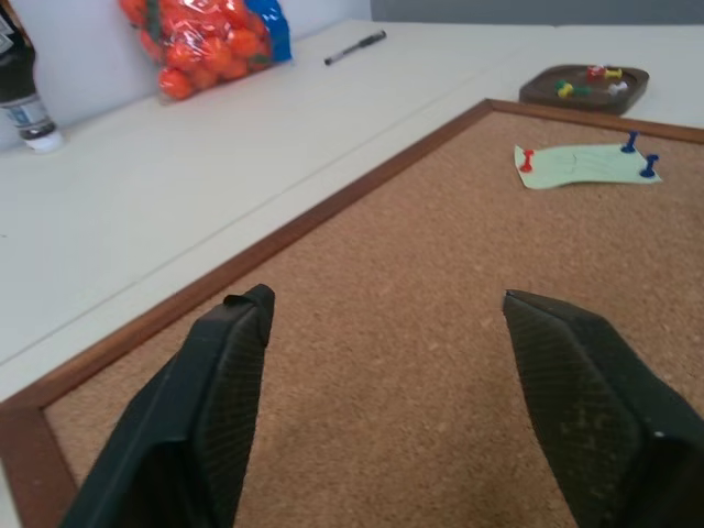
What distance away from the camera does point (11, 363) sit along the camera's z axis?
21.8cm

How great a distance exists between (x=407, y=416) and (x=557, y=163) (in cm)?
20.0

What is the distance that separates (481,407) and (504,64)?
43.9 centimetres

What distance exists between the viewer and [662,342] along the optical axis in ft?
0.52

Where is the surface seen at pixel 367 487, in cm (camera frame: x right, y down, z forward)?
(0.5, 6.9, 13.5)

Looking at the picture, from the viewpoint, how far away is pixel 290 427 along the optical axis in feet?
0.51

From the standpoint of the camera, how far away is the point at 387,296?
0.20 metres

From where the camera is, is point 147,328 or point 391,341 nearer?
point 391,341

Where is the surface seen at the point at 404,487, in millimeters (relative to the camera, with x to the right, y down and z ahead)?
(16, 68, 133)

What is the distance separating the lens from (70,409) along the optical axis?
18.0cm

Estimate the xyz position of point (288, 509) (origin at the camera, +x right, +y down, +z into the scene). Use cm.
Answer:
(-2.0, 7.5, 13.3)

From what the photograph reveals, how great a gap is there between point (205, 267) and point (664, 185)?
0.27 meters

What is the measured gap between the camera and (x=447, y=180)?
10.85 inches

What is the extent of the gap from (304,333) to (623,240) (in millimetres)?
158

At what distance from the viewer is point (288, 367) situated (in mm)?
177

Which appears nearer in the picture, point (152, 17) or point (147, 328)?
point (147, 328)

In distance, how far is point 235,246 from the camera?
0.888 ft

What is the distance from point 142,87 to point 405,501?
2.091ft

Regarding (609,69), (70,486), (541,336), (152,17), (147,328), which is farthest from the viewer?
(152,17)

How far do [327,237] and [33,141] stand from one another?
42.7 cm

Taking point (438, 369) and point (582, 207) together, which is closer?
point (438, 369)

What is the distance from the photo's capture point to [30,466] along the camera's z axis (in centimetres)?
15.9

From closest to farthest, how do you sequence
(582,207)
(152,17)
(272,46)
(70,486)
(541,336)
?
(541,336)
(70,486)
(582,207)
(152,17)
(272,46)
